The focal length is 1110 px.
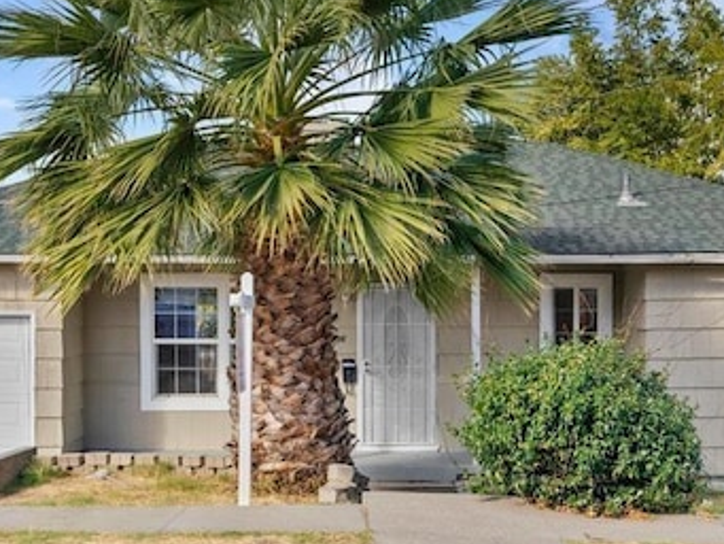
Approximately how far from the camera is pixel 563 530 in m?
9.18

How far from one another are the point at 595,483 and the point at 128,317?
267 inches

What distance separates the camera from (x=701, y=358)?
13.5 meters

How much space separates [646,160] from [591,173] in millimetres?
9220

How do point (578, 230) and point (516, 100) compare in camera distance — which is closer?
point (516, 100)

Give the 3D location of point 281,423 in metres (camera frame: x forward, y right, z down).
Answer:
(10.70, -0.78, 1.47)

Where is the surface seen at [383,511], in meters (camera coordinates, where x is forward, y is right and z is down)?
(9.64, 0.18, 2.07)

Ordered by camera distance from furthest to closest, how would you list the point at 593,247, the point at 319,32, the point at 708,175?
1. the point at 708,175
2. the point at 593,247
3. the point at 319,32

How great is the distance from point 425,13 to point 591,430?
4.18 meters

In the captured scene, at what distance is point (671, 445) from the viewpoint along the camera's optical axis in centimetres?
1007

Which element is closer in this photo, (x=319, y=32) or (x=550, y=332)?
(x=319, y=32)

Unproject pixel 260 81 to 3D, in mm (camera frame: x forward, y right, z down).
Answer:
(9571, -880, -1638)

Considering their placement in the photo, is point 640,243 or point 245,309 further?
point 640,243

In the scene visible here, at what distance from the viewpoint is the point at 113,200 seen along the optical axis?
10203 mm

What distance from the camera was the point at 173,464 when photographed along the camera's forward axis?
13.3 metres

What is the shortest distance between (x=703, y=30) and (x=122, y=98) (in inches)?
698

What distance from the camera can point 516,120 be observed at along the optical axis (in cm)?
1025

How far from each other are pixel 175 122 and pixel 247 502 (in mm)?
3632

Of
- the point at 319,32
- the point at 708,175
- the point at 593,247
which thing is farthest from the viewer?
the point at 708,175

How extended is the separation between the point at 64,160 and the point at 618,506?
20.1 feet

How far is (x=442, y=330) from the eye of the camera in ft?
46.4

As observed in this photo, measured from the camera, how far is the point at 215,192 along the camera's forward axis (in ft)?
33.8

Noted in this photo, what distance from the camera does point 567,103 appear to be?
26.0 m
